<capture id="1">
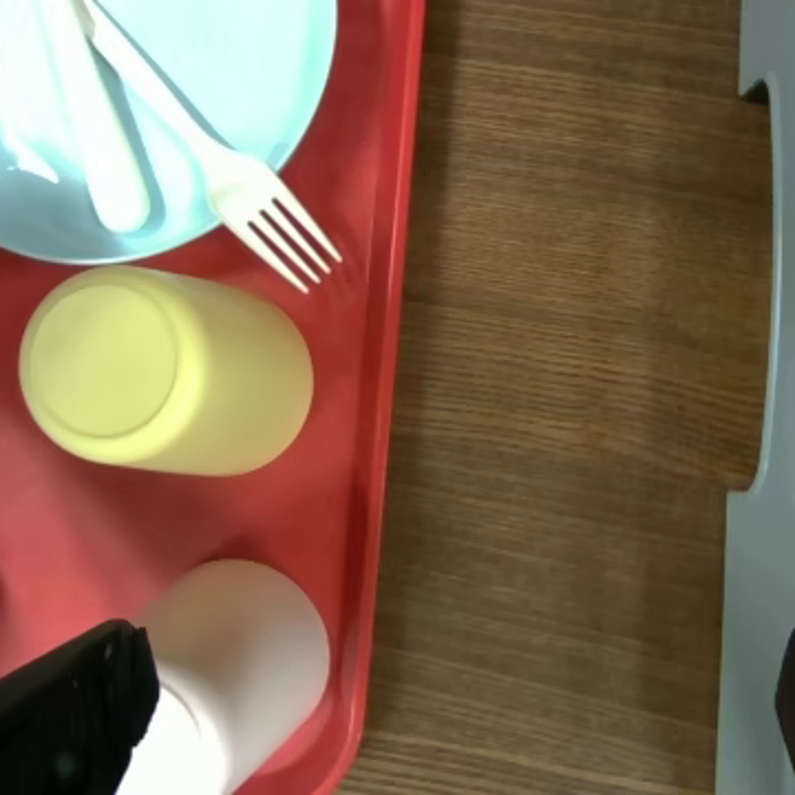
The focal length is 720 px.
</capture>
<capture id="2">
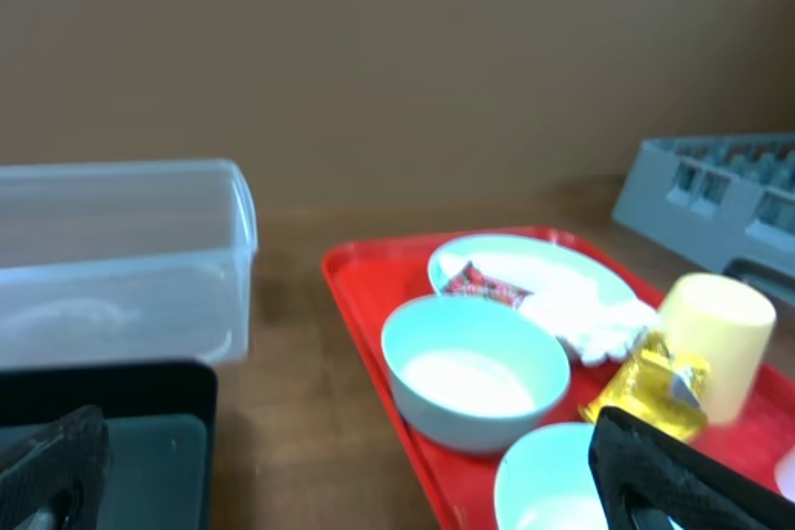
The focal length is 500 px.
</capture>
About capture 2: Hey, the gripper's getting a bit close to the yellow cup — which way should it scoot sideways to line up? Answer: Right.
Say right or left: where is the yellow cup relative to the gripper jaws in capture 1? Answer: Left.
